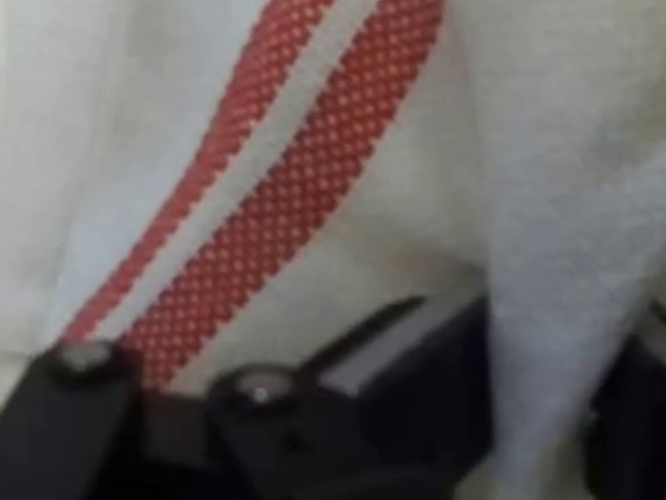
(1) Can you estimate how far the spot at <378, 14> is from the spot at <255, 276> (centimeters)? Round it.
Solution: Roughly 4 centimeters.
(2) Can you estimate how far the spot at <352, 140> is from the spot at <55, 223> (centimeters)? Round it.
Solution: Roughly 7 centimeters.
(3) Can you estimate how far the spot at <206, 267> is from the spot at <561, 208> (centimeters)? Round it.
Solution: Roughly 5 centimeters.
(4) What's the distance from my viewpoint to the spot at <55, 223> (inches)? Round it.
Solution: Approximately 8 inches.
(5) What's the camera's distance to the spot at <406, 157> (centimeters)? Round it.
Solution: Approximately 16 centimeters.
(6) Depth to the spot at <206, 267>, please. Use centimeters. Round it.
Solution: The spot at <206, 267> sits about 17 centimeters away.
